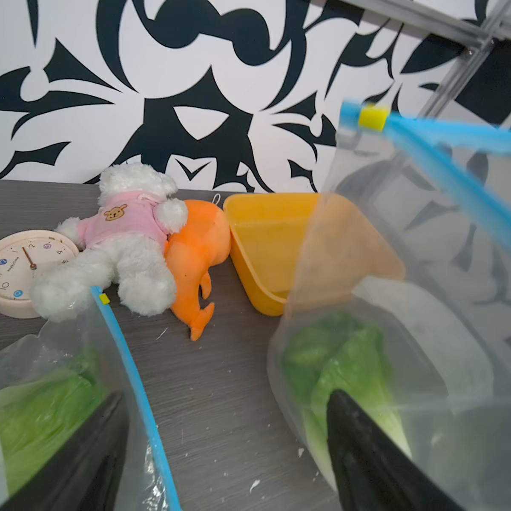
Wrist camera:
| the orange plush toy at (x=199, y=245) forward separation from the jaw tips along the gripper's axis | 34.5 centimetres. |
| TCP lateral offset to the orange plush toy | Left by 3.7 centimetres. |
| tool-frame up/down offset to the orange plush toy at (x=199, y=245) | Down by 11.8 centimetres. |
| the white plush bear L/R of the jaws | Left. |
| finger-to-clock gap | 43.0 centimetres. |
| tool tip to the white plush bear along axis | 30.8 centimetres. |
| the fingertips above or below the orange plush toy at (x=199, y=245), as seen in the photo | Below. |
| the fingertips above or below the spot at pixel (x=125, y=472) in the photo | Above. |
